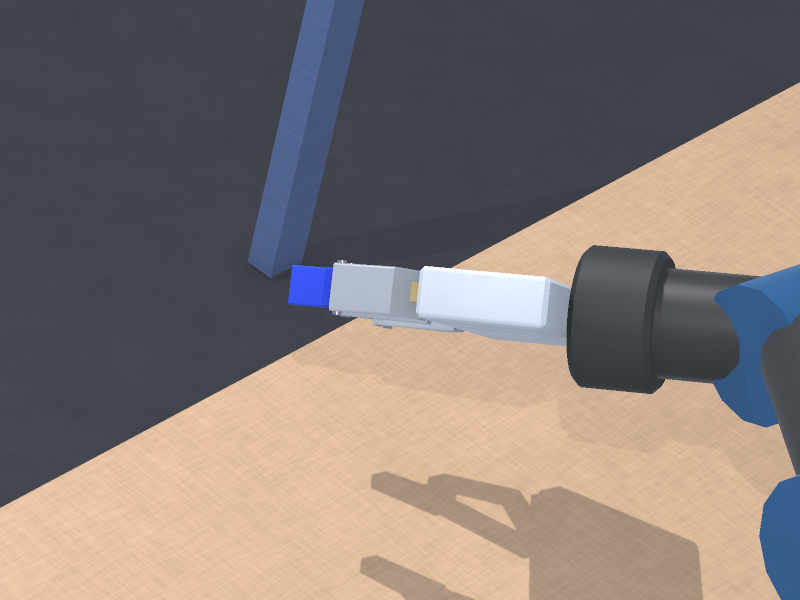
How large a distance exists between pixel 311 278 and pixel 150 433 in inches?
5.30

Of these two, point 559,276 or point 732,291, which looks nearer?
point 732,291

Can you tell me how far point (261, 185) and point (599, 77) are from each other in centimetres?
47.5

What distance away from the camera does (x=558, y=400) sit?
1.823 metres

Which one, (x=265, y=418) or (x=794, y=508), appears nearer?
(x=794, y=508)

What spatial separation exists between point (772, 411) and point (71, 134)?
192.5 centimetres

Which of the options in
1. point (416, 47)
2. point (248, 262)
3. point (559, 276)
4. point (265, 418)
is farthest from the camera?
point (416, 47)

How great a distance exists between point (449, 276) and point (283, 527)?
0.577 ft

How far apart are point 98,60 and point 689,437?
183.2 centimetres

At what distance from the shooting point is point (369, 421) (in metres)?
1.777

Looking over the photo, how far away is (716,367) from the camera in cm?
162.3

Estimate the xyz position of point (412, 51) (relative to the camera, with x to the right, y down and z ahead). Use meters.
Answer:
(0.013, -0.268, 3.701)

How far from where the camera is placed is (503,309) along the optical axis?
5.227 ft

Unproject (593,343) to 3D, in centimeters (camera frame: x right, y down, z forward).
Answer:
(9.1, 2.1, 162.5)

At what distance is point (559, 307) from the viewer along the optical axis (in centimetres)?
161.2

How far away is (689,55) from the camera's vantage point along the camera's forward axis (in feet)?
12.503

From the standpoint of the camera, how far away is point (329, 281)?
1654 mm

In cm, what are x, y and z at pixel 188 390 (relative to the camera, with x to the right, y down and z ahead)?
(-19.5, 8.3, 317.2)

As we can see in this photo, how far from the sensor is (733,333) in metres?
1.613

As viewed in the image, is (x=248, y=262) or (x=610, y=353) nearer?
(x=610, y=353)

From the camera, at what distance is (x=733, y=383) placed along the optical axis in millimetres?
1623

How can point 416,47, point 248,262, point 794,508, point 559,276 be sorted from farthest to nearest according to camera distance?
1. point 416,47
2. point 248,262
3. point 559,276
4. point 794,508

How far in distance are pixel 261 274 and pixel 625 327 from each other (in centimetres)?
173.2
